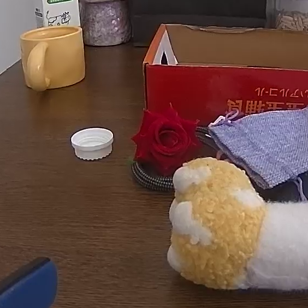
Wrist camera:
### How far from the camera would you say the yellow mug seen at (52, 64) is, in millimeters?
543

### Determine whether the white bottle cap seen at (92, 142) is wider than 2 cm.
Yes

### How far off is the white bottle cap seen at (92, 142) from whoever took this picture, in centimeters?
38.2

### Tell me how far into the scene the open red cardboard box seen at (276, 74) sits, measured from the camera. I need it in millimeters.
413

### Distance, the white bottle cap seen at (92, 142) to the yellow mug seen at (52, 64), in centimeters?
22.4

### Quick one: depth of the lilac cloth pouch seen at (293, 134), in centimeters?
36.4

